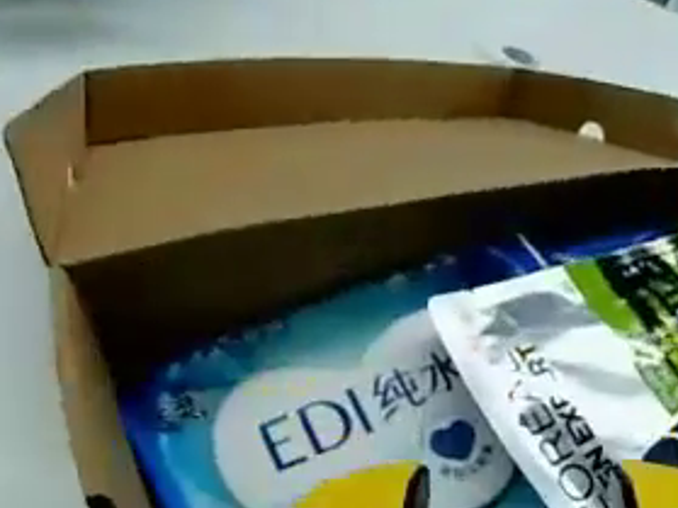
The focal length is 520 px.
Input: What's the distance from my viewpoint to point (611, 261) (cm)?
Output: Its depth is about 19.4 centimetres.
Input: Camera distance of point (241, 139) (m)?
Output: Roughly 0.257 metres from the viewpoint.
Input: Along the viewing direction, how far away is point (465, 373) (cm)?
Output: The camera is 15.2 centimetres from point (465, 373).
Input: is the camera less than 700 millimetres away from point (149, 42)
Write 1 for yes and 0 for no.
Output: 1
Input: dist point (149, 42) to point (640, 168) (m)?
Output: Estimated: 0.365 metres.
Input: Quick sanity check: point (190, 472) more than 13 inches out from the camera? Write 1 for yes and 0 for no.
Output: 0
